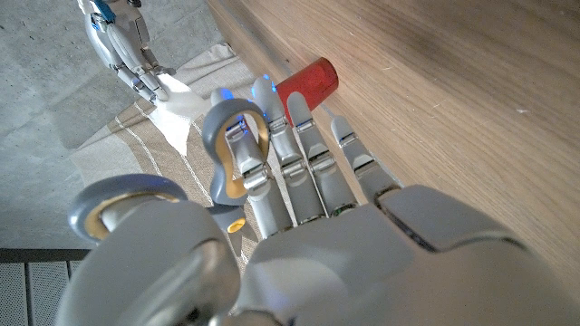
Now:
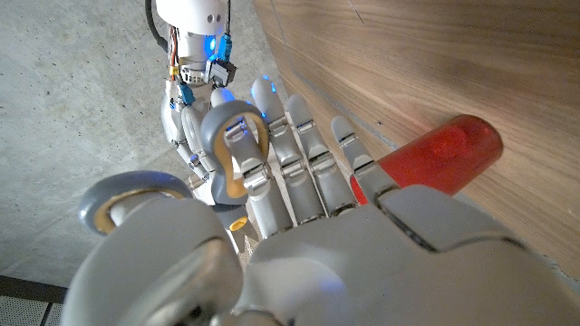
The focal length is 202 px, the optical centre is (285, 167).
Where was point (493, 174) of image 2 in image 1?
[338, 96]
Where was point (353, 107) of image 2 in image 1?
[270, 45]
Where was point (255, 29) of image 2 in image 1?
out of view
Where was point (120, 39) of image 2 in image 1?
out of view
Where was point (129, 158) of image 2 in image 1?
[28, 96]
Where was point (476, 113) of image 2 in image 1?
[326, 57]
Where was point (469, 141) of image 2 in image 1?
[321, 75]
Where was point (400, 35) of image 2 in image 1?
out of view
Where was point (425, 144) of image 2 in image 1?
[298, 77]
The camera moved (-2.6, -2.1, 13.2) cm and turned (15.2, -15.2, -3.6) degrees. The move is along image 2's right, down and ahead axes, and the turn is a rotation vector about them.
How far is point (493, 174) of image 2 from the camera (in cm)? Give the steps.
Same point in image 1: (338, 96)
Lens distortion: small
With the camera's turn undone = (338, 96) rotated by (-15.2, 15.2, 3.6) degrees = (399, 153)
Parallax in x = 399 - 493 = -94 px
Pixels from centre = 399 - 285 = 114 px
Depth = (focal length * move right - pixels from centre * move ahead) / parallax = (202 * (-2.6) - 114 * 13.2) / (-94) = (-525.2 - 1504.8) / (-94) = -2030 / (-94) = 21.6 cm
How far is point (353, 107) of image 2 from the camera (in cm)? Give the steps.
Same point in image 1: (270, 45)
Lens distortion: small, but non-square pixels can throw off triangulation
Depth: about 43.0 cm
